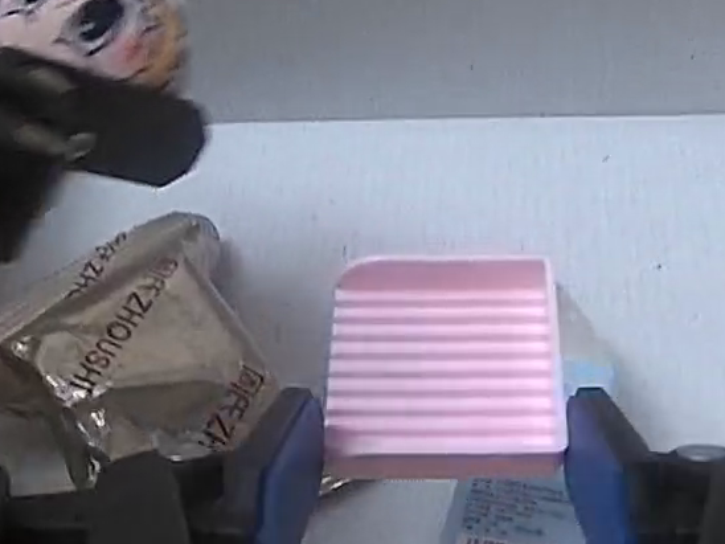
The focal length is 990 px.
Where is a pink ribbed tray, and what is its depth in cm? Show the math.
Pixel: (442, 348)
Endpoints: (328, 367), (560, 367)
Span in the image = 560 - 328 = 232 px
True span ~ 3.8 cm
Depth = focal length * true span / span in the image = 990 * 3.8 / 232 = 16.2 cm
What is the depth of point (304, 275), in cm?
29.1
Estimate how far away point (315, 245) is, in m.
0.298
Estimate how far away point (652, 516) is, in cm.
9.6
